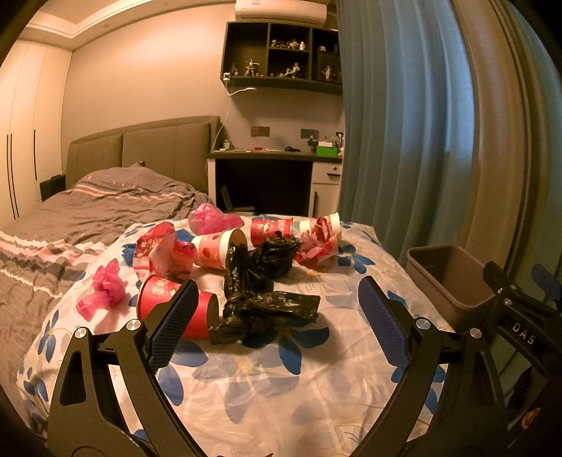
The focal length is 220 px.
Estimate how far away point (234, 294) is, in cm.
24.3
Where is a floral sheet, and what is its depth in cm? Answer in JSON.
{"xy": [309, 389], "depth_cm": 16.7}
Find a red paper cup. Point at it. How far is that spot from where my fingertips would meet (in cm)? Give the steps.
Where the fingertips would meet: pixel (278, 280), depth ≈ 13.1 cm
Red paper cup: pixel (262, 229), depth ≈ 41.8 cm
Forward = object depth − fingertip depth = 41.8 − 13.1 = 28.7 cm
Right of the fingertips ≈ -3.1 cm
Down from the fingertips ≈ -2.4 cm
Distance = √(forward² + right² + down²) = √(28.7² + (-3.1)² + (-2.4)²) = 29.0 cm
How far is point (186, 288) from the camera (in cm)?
9.6
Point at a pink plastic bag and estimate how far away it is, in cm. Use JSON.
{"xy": [207, 219], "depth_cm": 37.6}
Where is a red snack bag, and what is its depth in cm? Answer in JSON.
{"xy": [161, 254], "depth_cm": 26.1}
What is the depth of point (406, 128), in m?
0.72
